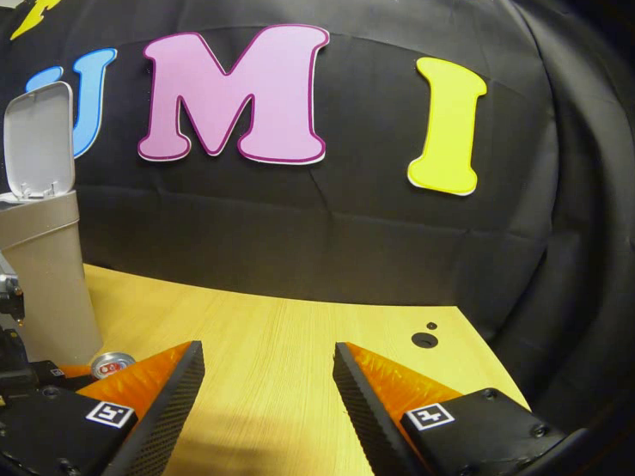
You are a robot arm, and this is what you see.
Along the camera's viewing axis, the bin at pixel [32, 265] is 19 cm out.
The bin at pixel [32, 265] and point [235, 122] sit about 41 cm from each other.
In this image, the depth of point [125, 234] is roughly 52 cm.
